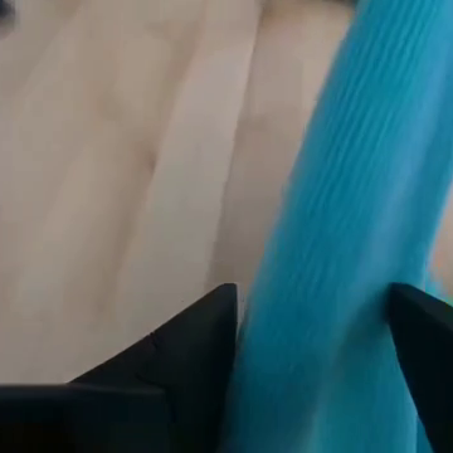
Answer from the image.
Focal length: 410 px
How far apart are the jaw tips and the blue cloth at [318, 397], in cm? 2.7 cm
